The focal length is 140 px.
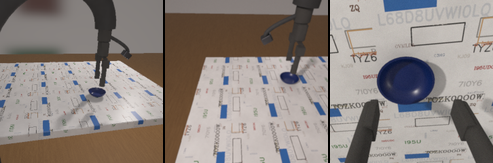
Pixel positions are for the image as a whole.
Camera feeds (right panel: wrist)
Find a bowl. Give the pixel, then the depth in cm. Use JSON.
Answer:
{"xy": [405, 80], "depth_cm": 19.8}

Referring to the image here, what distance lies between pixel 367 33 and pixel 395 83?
0.256ft

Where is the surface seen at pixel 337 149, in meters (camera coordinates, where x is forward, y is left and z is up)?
(0.291, 0.165, -0.151)

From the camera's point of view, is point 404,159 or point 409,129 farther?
point 404,159

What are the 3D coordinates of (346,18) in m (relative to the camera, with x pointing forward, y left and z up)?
(0.150, 0.074, 0.072)

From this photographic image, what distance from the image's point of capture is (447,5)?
15.3 centimetres

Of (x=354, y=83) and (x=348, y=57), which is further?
(x=354, y=83)

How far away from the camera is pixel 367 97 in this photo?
0.22 m

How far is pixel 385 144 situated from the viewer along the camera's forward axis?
290 mm

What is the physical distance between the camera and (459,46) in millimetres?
180

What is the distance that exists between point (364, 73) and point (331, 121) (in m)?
0.13

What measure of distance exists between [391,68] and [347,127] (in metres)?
0.16

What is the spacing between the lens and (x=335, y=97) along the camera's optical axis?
212mm

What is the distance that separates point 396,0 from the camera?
14.5 cm

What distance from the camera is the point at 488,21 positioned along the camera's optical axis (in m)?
0.17

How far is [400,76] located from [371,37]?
0.07 metres

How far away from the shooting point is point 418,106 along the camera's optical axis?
235 mm

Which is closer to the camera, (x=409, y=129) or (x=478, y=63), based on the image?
(x=478, y=63)
